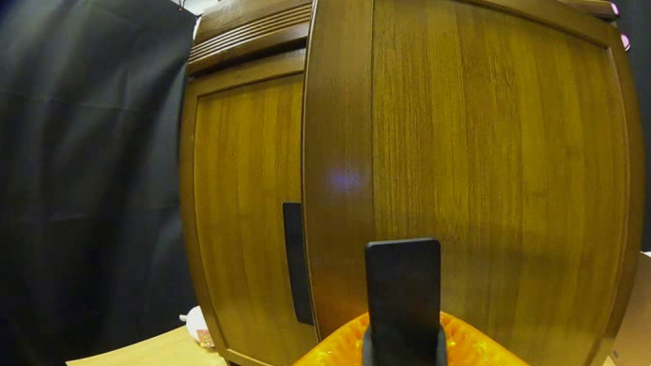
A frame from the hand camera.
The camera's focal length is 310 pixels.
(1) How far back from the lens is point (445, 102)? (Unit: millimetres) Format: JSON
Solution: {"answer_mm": 149}
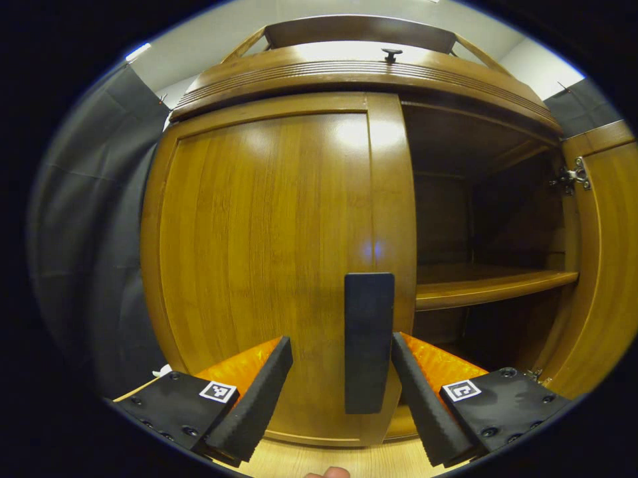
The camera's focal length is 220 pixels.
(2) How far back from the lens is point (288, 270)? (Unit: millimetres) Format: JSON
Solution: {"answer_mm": 165}
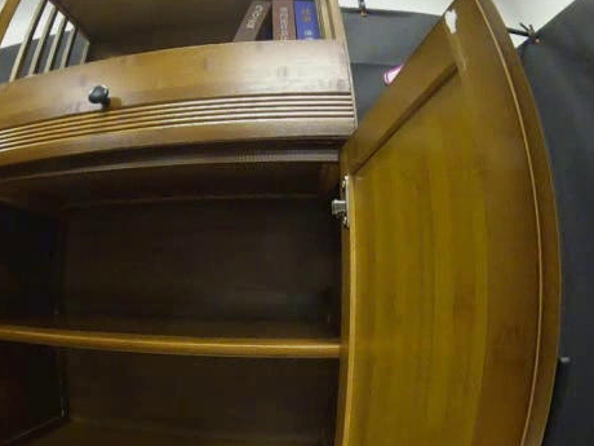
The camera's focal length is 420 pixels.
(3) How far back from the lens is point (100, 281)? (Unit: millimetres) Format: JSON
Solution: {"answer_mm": 775}
